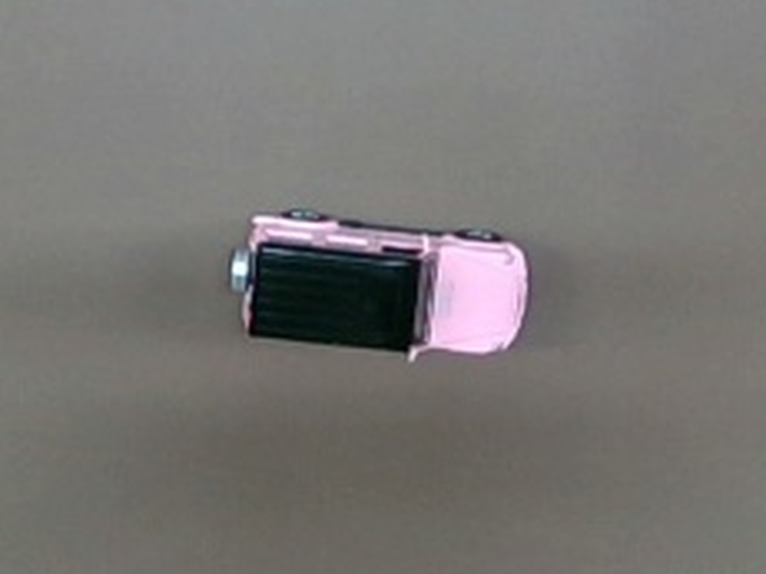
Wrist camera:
Estimate the physical length of the toy at (x=319, y=280) from the picture.
[1] 352 mm
[2] 216 mm
[3] 132 mm
3

Test: the toy at (x=319, y=280) width greater than 20 mm?
[1] Yes
[2] No
1

Guess how far the toy at (x=319, y=280) is from the lens.
[1] 873 mm
[2] 551 mm
[3] 220 mm
[4] 348 mm
2

